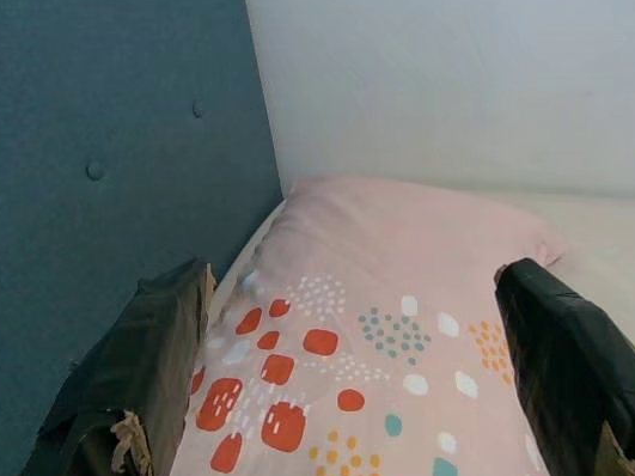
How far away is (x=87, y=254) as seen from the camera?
0.530 m

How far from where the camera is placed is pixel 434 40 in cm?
77.1

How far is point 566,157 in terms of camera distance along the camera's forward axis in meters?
0.812

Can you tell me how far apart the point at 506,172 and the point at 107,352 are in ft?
2.843

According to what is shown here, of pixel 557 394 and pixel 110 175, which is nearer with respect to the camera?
pixel 557 394

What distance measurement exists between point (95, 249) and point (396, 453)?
1.272ft

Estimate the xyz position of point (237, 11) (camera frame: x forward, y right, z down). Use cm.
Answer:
(78.8, -13.3, -37.4)

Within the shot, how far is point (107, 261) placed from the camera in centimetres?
55.7

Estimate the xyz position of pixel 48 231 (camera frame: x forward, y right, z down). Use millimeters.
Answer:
(480, -268, -7)

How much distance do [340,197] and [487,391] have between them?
31.1 cm

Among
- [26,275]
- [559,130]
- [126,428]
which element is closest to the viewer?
[126,428]

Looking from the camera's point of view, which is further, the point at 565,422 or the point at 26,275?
the point at 26,275

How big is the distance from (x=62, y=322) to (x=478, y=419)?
0.411 m

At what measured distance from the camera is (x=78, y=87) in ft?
1.641

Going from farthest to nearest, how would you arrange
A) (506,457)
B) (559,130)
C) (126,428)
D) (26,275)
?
(559,130) > (26,275) > (506,457) > (126,428)

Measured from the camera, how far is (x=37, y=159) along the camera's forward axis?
0.462 metres

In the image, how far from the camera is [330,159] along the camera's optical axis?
93.8 cm

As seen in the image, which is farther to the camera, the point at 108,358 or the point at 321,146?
the point at 321,146

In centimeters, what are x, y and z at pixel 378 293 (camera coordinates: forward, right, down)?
(45.9, 5.6, 5.1)

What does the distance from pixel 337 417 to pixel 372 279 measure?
6.19 inches

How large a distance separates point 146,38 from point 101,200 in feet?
0.697

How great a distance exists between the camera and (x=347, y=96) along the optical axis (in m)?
0.860

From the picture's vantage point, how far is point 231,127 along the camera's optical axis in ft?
2.593
